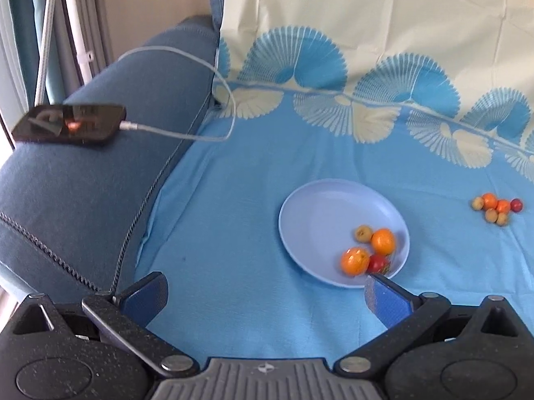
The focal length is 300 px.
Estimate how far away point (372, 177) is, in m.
0.529
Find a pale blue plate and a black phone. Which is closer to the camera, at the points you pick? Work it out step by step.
Pale blue plate: pixel (318, 215), depth ≈ 45.0 cm
Black phone: pixel (69, 124), depth ≈ 30.6 cm
Compare the depths: 30.6 < 45.0
Closer to the camera: black phone
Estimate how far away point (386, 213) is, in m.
0.447
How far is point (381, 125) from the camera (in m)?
0.634
